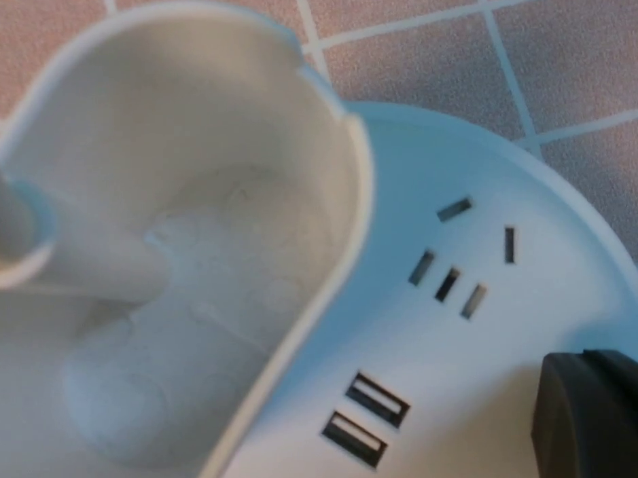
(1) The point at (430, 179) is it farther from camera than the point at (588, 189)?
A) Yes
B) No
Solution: B)
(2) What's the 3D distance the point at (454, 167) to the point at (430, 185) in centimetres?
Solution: 0.5 cm
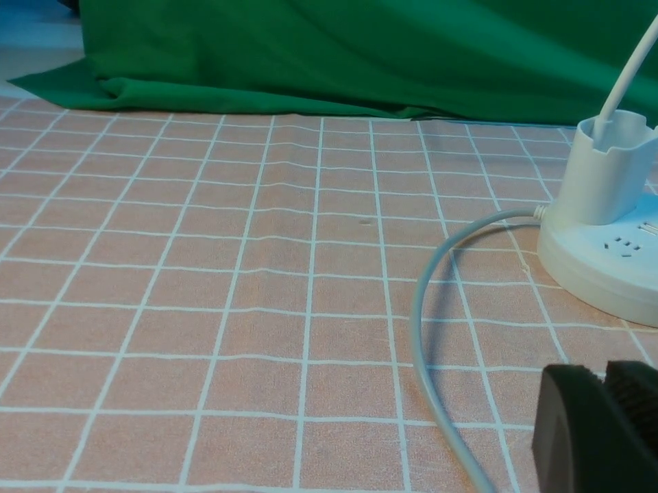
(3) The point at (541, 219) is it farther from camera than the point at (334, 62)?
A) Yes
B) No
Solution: B)
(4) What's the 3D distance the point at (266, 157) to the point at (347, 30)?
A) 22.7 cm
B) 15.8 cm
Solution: B)
